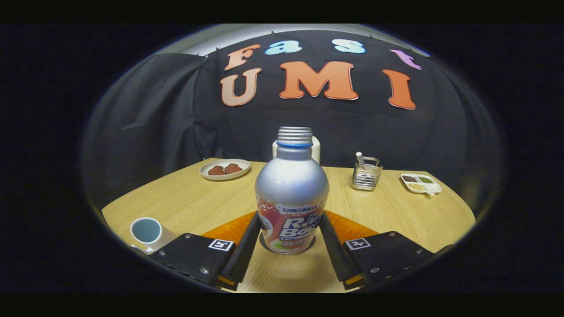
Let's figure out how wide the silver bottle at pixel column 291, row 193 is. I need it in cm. ~6.0 cm
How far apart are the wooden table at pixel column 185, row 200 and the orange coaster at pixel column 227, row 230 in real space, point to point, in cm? ~35.3 cm
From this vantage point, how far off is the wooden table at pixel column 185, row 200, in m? ~0.332 m
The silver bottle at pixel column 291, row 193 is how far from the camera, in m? ~0.099 m
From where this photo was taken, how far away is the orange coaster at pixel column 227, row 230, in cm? ~9.9 cm
